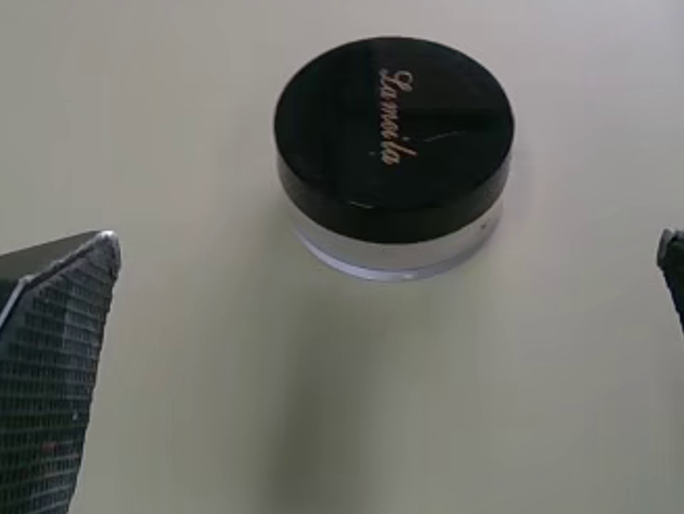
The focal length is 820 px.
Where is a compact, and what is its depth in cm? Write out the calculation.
Location: (393, 127)
Edge pixels: (393, 38), (393, 277)
Size in the image = 277 − 38 = 239 px
True size ≈ 5.6 cm
Distance = focal length × true size ÷ size in the image = 820 × 5.6 ÷ 239 = 19.2 cm
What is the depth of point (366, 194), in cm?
16.6
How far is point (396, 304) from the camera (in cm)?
17.7
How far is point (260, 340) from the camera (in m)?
0.172
